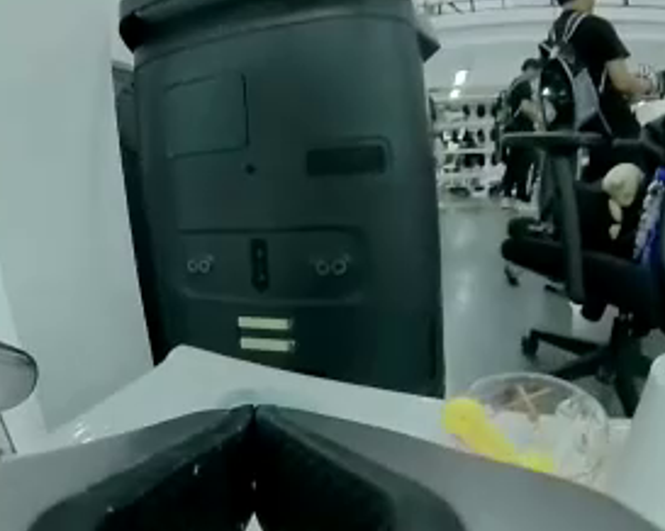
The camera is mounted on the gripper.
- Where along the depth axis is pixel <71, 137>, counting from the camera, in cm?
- 42.4 cm
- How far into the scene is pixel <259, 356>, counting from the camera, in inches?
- 24.5 in
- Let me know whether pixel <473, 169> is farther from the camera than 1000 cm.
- no
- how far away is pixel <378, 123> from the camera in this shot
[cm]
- 51.5 cm
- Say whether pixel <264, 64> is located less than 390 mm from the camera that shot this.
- no
